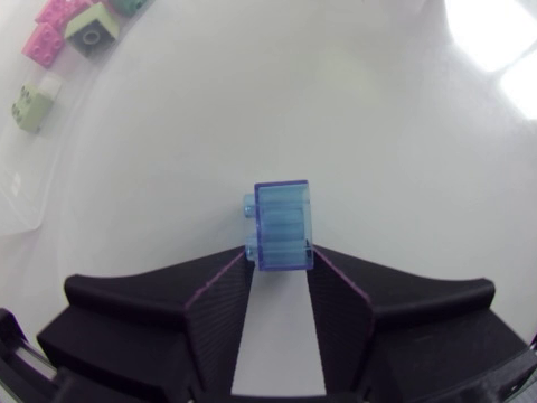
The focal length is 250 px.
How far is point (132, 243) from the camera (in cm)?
12.2
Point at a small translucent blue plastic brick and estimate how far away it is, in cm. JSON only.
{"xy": [279, 246], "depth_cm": 9.3}
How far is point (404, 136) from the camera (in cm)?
12.8
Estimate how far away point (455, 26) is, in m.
0.139
